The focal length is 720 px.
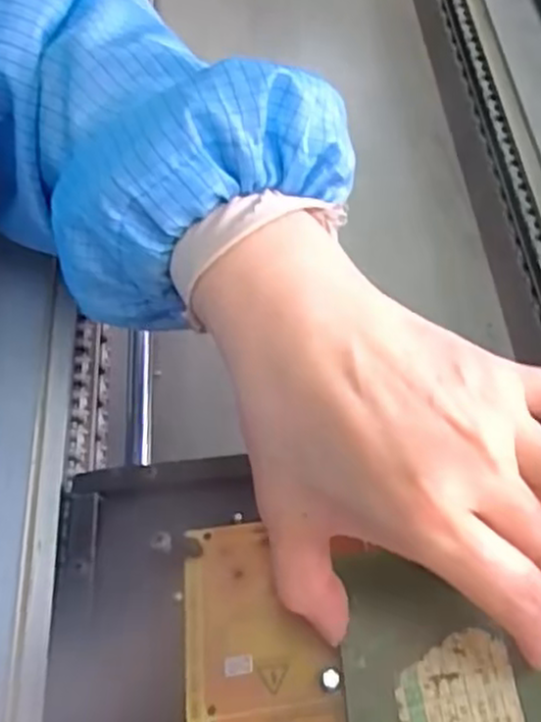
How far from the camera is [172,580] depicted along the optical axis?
11.69 inches

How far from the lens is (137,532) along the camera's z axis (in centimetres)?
30.5

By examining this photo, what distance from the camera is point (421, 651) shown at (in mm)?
262

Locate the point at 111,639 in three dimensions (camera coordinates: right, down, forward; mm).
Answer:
(-57, 105, 287)

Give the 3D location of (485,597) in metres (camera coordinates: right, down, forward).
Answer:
(0.066, 0.072, 0.211)

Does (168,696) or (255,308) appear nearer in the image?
(255,308)

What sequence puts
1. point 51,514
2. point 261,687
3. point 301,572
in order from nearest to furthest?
1. point 301,572
2. point 261,687
3. point 51,514

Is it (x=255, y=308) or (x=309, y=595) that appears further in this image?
(x=309, y=595)

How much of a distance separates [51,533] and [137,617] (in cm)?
5.2

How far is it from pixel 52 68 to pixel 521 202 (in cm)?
25.2

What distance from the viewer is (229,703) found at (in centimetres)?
27.3

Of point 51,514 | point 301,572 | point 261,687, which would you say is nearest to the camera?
point 301,572

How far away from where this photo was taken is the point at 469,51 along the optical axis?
46.6cm

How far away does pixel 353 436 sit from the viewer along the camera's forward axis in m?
0.213

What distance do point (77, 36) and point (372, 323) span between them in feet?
0.488

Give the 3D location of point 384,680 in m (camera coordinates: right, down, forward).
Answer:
(0.042, 0.115, 0.259)

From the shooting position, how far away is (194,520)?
1.009 feet

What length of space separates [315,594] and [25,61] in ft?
0.702

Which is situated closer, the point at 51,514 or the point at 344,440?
the point at 344,440

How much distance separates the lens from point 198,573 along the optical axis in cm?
29.9

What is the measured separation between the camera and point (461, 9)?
482 mm

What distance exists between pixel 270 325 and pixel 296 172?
63mm

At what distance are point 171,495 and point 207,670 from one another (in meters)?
0.070
